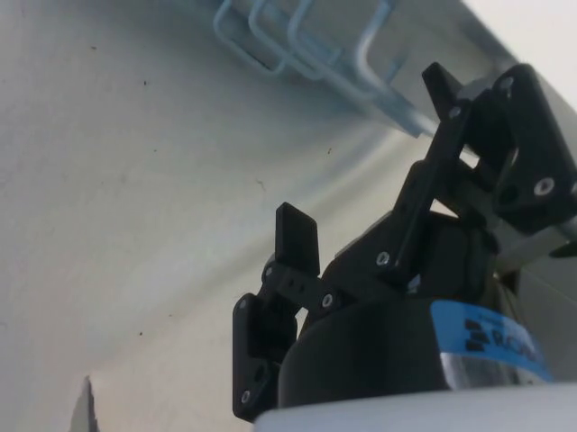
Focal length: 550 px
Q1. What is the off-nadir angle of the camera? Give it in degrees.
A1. Approx. 29 deg.

